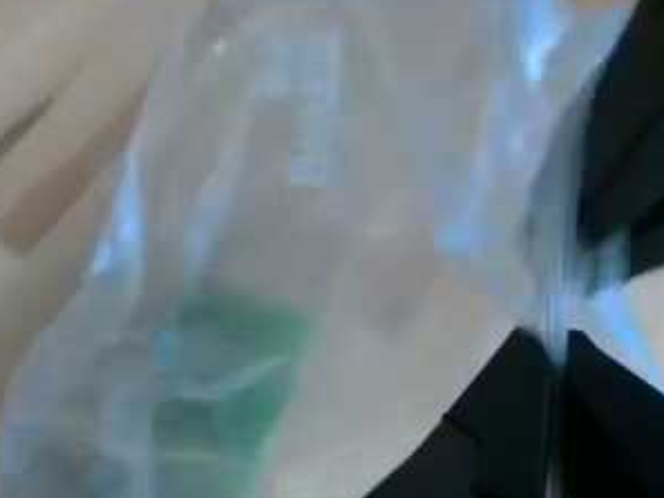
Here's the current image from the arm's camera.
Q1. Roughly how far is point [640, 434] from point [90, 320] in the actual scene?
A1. Around 0.201 m.

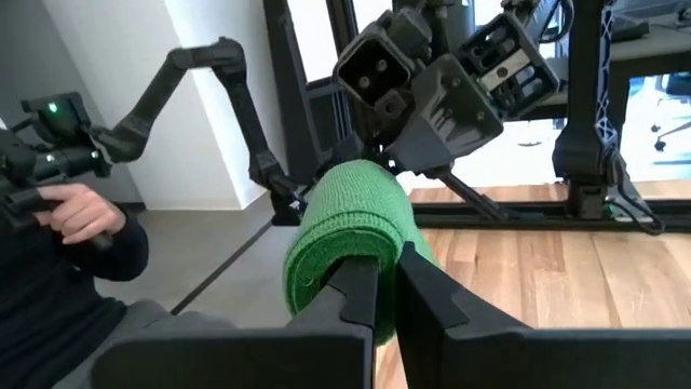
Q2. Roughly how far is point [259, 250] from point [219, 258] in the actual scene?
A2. Around 0.271 m.

